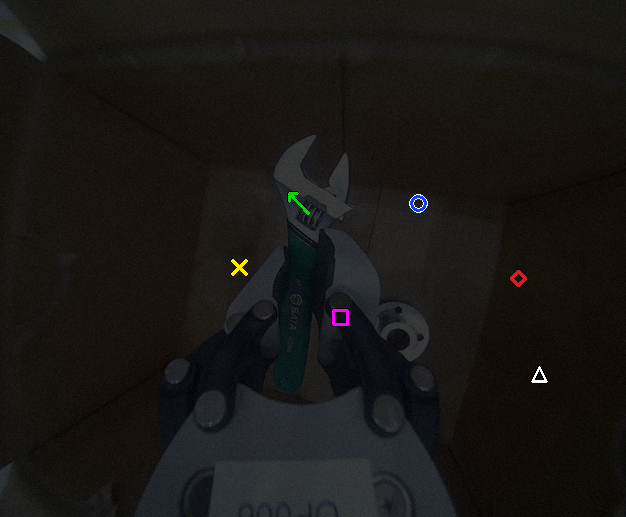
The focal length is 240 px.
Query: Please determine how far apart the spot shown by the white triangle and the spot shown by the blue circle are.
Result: approx. 16.7 cm
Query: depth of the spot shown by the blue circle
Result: approx. 22.9 cm
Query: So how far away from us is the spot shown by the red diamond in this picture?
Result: approx. 19.0 cm
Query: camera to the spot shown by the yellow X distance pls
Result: approx. 24.3 cm
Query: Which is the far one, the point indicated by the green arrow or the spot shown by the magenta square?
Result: the point indicated by the green arrow
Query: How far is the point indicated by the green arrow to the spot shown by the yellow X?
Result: approx. 14.8 cm
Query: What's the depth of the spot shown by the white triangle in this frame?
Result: approx. 15.7 cm
